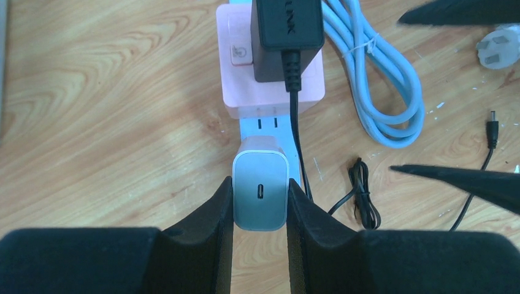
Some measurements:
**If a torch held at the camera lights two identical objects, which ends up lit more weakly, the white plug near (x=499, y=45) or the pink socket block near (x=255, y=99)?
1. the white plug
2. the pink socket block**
1

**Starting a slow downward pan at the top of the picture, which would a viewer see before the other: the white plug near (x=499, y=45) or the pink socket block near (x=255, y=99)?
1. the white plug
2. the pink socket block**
1

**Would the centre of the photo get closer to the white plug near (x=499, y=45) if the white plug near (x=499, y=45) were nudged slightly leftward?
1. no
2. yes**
2

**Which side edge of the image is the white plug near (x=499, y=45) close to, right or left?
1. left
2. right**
2

